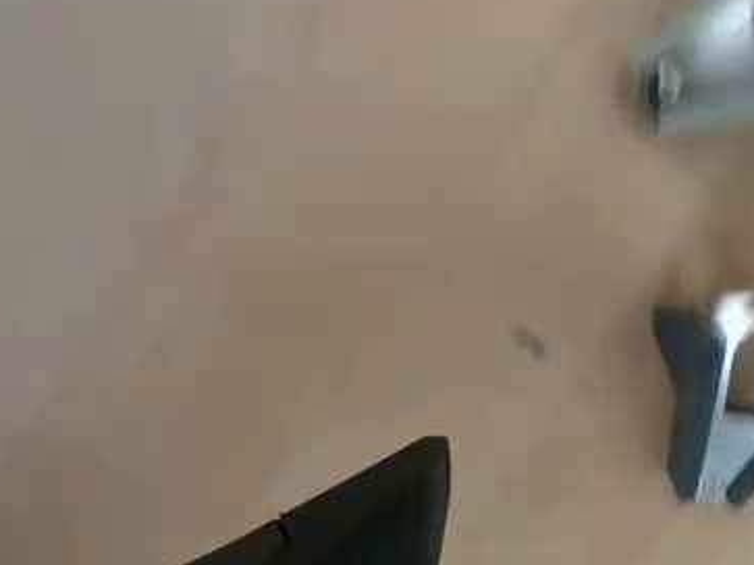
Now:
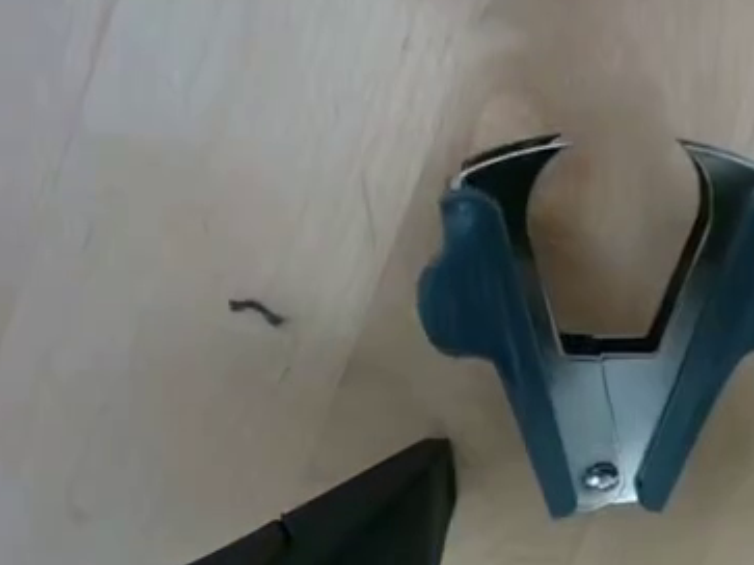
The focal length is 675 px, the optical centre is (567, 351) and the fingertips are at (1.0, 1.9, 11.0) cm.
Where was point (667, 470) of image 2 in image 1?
[749, 488]
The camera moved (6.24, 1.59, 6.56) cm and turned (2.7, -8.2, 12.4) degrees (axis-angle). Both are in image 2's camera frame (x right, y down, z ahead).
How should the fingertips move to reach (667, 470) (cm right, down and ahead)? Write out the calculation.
In image 1: (749, 488)
Lens distortion: small
Without the rotation = (749, 488) rotated by (-2.7, 8.2, -12.4) degrees = (890, 474)
Shift in x = 890 - 667 = 223 px
Pixels from centre = 890 - 567 = 323 px
Depth = (focal length * move right - pixels from centre * move ahead) / shift = (675 * 6.24 - 323 * 6.56) / 223 = (4212 - 2118.88) / 223 = 2093.12 / 223 = 9.4 cm
Right of the camera = (x - centre x) * depth / focal length = (667 - 567) * 9.4 / 675 = 1.4 cm
Down from the camera = (y - centre y) * depth / focal length = (470 - 351) * 9.4 / 675 = 1.7 cm
From the fingertips = (right, down, depth) - fingertips = (1.4, 1.7, 9.4) - (1.0, 1.9, 11.0) = (0.4, -0.2, -1.6) cm
Would the fingertips close on that exact spot? yes
